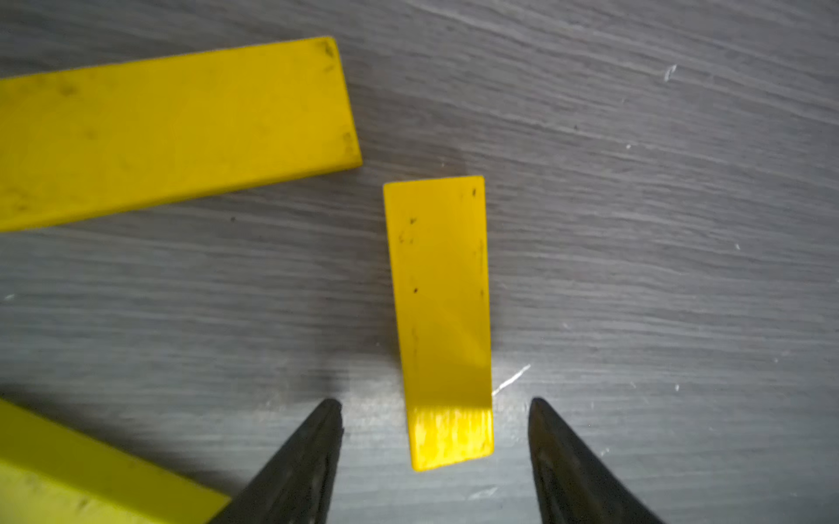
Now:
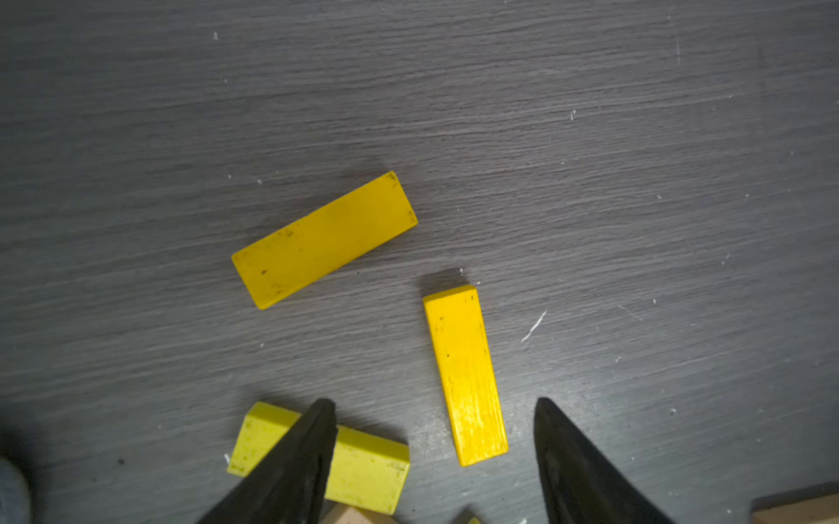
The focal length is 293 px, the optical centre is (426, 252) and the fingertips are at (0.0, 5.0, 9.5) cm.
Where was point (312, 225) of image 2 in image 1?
[126, 90]
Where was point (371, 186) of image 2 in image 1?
[279, 52]
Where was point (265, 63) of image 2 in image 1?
out of view
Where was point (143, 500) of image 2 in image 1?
out of view
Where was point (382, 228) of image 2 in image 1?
[285, 148]
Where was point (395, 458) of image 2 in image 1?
out of view
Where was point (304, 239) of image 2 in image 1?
[101, 114]
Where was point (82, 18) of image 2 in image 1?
out of view
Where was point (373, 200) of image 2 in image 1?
[278, 84]
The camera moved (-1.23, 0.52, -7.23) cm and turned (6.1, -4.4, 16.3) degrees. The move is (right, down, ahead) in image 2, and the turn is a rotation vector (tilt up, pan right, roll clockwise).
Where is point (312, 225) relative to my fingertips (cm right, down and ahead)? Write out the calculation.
Same point in image 1: (126, 90)
Lens distortion: small
Corrected for the turn = (126, 90) rotated by (-6.1, 4.4, -16.3) degrees = (153, 214)
Parallax in x = 153 - 312 = -159 px
Pixels from centre = 153 - 426 = -273 px
Depth = (focal length × move right - pixels from centre × move ahead) / parallax = (293 × (-1.23) - (-273) × (-7.23)) / (-159) = (-360.39 - 1973.79) / (-159) = -2334.18 / (-159) = 14.7 cm
Right of the camera = (x - centre x) × depth / focal length = (312 - 426) × 14.7 / 293 = -5.7 cm
Down from the camera = (y - centre y) × depth / focal length = (225 - 252) × 14.7 / 293 = -1.4 cm
Offset = (right, down, depth) - fingertips = (-5.7, -1.4, 14.7) - (0.0, 5.0, 9.5) = (-5.7, -6.4, 5.2) cm
Is that point where the fingertips would close? no
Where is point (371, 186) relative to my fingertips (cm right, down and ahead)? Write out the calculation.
Same point in image 1: (279, 52)
Lens distortion: small
Corrected for the turn = (279, 52) rotated by (-6.1, 4.4, -16.3) degrees = (272, 142)
Parallax in x = 272 - 371 = -99 px
Pixels from centre = 272 - 426 = -154 px
Depth = (focal length × move right - pixels from centre × move ahead) / parallax = (293 × (-1.23) - (-154) × (-7.23)) / (-99) = (-360.39 - 1113.42) / (-99) = -1473.81 / (-99) = 14.9 cm
Right of the camera ≈ -2.8 cm
Down from the camera ≈ -3.1 cm
Offset = (right, down, depth) - fingertips = (-2.8, -3.1, 14.9) - (0.0, 5.0, 9.5) = (-2.8, -8.1, 5.4) cm
Is that point where the fingertips would close? no
